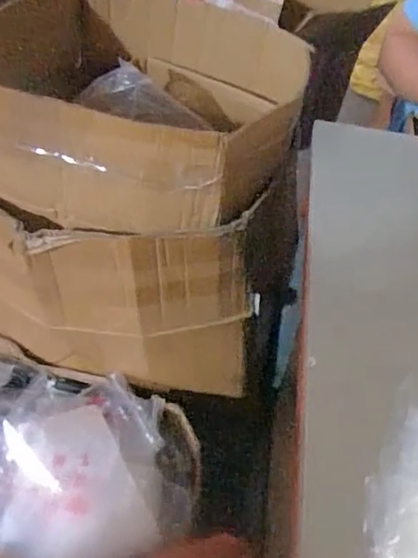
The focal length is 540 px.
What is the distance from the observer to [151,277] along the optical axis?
753 millimetres

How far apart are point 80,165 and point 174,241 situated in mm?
154

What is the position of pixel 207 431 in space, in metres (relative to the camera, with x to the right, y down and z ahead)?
(-0.002, 0.246, 0.874)

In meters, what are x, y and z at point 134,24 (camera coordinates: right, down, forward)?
(-0.131, -0.444, 0.932)

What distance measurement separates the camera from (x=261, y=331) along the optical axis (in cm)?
88.3

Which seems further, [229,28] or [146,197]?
[229,28]

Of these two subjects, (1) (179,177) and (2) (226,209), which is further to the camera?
(2) (226,209)

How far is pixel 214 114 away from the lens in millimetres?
948

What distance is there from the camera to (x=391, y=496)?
360 mm

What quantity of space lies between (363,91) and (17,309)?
92.58 inches

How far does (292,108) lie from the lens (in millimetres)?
705

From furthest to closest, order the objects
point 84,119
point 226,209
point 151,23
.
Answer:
point 151,23
point 226,209
point 84,119

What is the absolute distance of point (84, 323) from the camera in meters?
0.823

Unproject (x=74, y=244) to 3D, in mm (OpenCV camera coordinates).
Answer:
(-178, -46, 714)

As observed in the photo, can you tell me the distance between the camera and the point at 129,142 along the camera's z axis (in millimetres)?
628

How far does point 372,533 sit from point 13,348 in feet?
2.580

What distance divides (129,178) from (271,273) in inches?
11.61

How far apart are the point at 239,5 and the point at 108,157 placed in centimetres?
52.8

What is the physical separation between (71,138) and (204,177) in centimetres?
16.7

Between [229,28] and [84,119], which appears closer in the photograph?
[84,119]

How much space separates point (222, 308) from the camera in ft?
2.657

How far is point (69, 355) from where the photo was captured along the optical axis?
91.2 cm

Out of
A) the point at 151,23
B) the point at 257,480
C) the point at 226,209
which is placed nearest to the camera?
the point at 226,209
